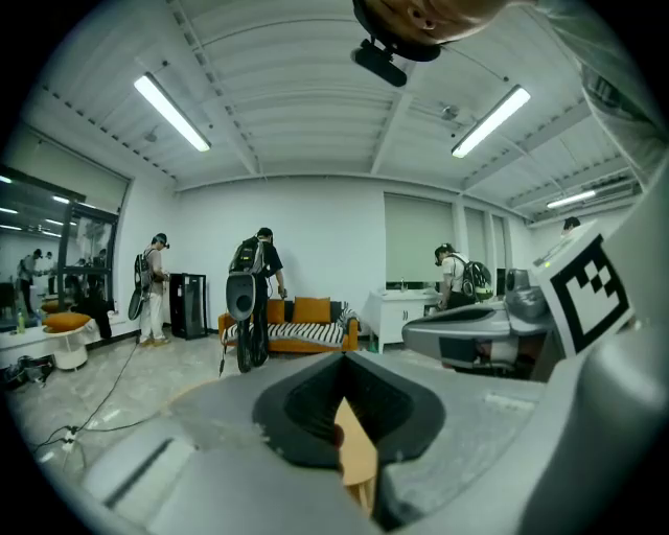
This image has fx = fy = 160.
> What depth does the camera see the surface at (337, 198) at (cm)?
240.2 centimeters.
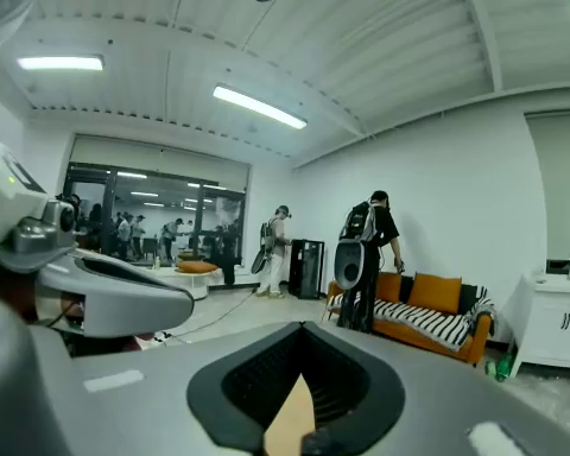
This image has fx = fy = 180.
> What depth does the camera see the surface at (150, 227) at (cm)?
308.3 centimeters.
